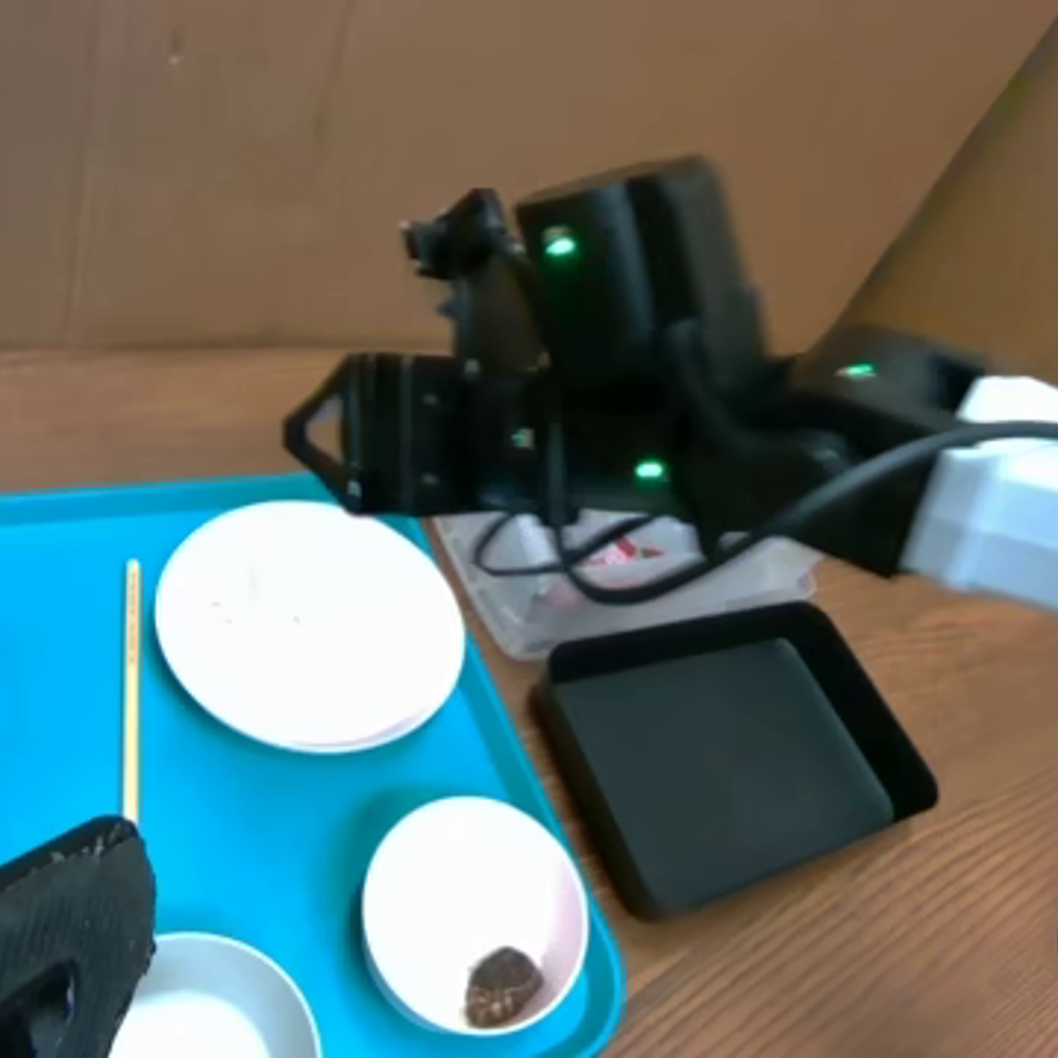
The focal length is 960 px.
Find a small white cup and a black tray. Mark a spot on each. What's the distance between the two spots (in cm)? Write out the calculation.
Small white cup: pixel (474, 880), depth ≈ 52.2 cm
Black tray: pixel (742, 765), depth ≈ 68.1 cm
Offset in the image plane ≈ 17.0 cm
Depth offset = 68.1 - 52.2 = 15.9 cm
Distance = √(offset in the image plane² + depth offset²) = √(17.0² + 15.9²) = 23.3 cm
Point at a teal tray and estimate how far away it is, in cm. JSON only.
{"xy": [265, 821], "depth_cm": 51.3}
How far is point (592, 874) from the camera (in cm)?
57.8
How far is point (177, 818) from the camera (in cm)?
49.5
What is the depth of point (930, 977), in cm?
63.2
